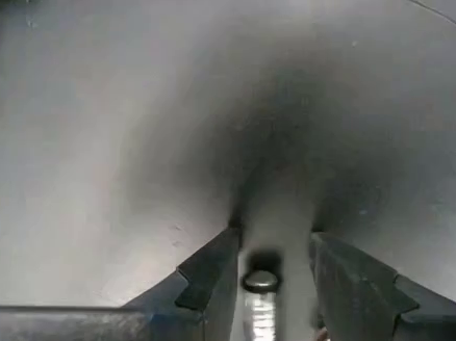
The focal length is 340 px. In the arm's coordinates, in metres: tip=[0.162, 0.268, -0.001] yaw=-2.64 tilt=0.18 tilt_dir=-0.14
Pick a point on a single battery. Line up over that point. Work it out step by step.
Single battery: at (262, 311)
Going straight down, the gripper lands at: (276, 247)
Offset right in the image: about -0.003 m
Offset up in the image: about -0.021 m
Image right, in the arm's axes = (cos(yaw), sin(yaw)) = (cos(-2.64), sin(-2.64)) = (-0.877, -0.481)
Image up, in the arm's axes = (-sin(yaw), cos(yaw)) = (0.481, -0.877)
Move = offset right * image right + offset up * image up = -0.003 * (-0.877, -0.481) + (-0.021) * (0.481, -0.877) = (-0.007, 0.020) m
Target = tip + move = (0.162, 0.268) + (-0.007, 0.020) = (0.155, 0.288) m
Distance to move = sqrt((-0.007)^2 + 0.020^2) = 0.021 m
Already lined up (within 0.02 m)? 0.021 >= 0.02, so no
